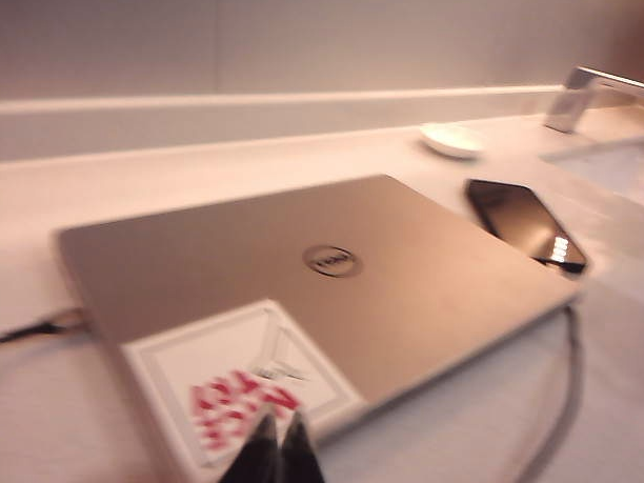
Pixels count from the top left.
how far away is the phone located at (524, 223) from the camera in this shot
Answer in centimetres.

Approximately 48.7 centimeters.

What is the distance between the camera and the tap located at (583, 91) (centimetres)?

Approximately 83.1 centimeters.

Depth of the red-marked label located at (240, 393) from the viewer (centimetres)?

Approximately 24.0 centimeters.

Where along the depth axis is the surface at (542, 360), counting from the camera (centimetres)?

Approximately 32.5 centimeters.

What is the distance between the camera and the surface at (358, 102) (centimetres)?

Approximately 65.9 centimeters.

The surface at (266, 260) is how far from the camera (centimetres)?

Approximately 34.1 centimeters.

how far away is the surface at (422, 154) from the camera in this shot
Answer in centimetres.

Approximately 65.1 centimeters.

